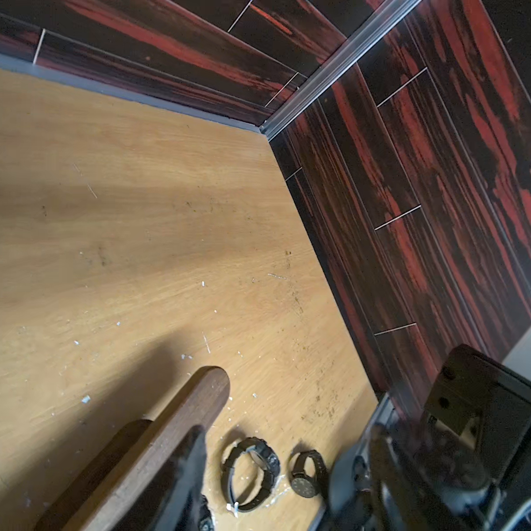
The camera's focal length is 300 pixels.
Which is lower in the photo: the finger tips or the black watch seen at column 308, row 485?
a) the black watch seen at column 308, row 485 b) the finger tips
a)
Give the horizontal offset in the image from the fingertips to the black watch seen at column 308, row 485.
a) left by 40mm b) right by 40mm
b)
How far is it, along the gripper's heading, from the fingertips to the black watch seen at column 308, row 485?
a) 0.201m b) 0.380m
a)
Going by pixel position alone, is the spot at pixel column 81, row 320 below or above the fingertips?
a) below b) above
b)
